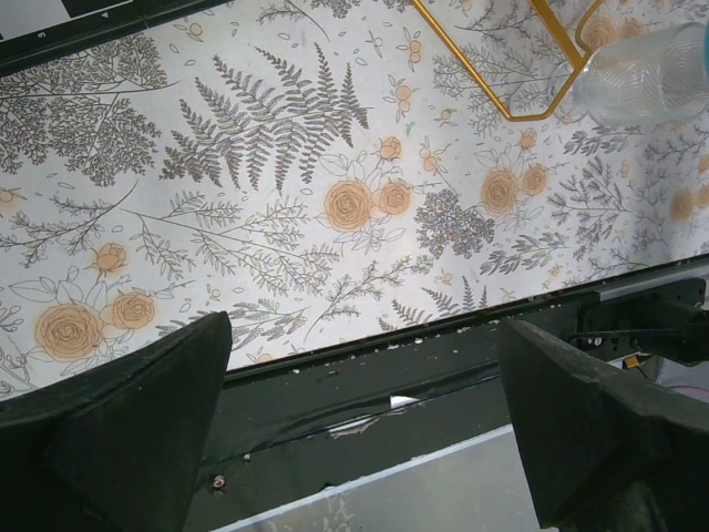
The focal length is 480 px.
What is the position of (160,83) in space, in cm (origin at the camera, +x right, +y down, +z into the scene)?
(-12.6, -11.8, 31.3)

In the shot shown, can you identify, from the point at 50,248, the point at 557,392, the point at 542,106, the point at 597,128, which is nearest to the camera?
the point at 557,392

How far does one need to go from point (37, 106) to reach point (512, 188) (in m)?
0.367

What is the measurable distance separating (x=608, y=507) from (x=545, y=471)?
30 millimetres

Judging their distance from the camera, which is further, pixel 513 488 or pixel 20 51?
pixel 513 488

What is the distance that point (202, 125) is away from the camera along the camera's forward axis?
1.075 ft

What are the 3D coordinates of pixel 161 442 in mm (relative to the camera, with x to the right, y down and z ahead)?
(-42, 38, 104)

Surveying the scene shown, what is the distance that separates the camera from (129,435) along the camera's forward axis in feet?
0.297

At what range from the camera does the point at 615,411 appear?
3.08 inches

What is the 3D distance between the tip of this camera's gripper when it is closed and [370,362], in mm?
272

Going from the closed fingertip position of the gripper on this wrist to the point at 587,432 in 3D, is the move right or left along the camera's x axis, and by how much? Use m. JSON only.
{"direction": "right", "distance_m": 0.042}

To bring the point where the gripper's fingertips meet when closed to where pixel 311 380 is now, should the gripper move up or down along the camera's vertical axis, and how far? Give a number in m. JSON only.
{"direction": "down", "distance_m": 0.075}

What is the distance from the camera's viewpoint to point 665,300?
50.7cm

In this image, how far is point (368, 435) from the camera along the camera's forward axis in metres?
0.424

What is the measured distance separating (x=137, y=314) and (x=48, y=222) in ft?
0.265

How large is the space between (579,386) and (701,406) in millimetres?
20

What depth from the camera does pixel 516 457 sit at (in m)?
0.503

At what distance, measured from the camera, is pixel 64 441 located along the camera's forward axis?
0.072 m

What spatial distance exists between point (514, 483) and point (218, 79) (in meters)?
0.489

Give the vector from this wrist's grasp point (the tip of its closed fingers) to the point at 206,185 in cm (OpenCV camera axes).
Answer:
(-10.6, -7.6, 18.7)

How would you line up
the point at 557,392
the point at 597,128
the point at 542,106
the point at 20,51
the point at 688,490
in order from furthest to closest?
the point at 597,128 → the point at 542,106 → the point at 20,51 → the point at 557,392 → the point at 688,490

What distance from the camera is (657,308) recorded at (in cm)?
49.6

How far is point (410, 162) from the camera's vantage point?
0.391m

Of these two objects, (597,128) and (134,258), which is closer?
(134,258)

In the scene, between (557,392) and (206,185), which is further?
(206,185)

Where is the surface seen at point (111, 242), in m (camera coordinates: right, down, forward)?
(-0.162, -0.016, 0.322)

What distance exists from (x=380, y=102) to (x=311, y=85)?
0.056 metres
